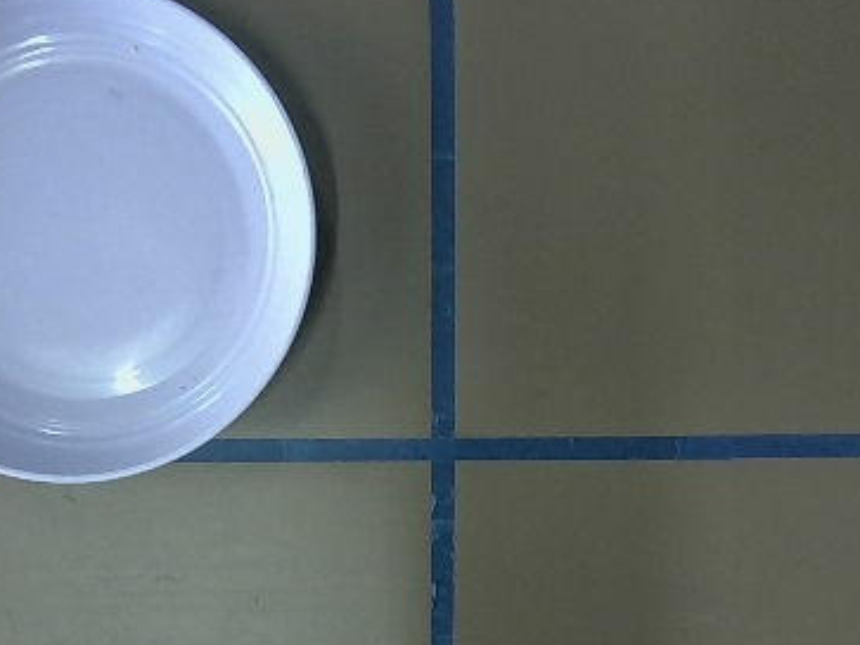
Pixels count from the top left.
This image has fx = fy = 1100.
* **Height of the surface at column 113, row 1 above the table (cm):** 2
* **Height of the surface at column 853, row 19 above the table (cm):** 0
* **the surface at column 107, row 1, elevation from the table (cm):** 2
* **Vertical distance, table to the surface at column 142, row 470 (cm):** 2
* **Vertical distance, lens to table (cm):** 46
